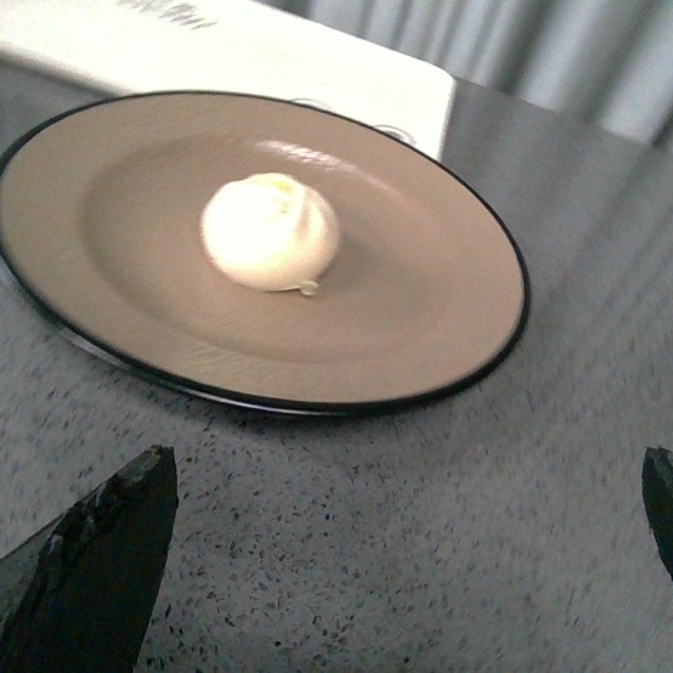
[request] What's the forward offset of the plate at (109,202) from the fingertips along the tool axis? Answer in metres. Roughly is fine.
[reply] About 0.16 m along the axis.
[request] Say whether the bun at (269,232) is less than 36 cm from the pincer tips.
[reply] yep
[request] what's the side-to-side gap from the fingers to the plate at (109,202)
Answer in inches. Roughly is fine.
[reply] Estimate: 4 in left.
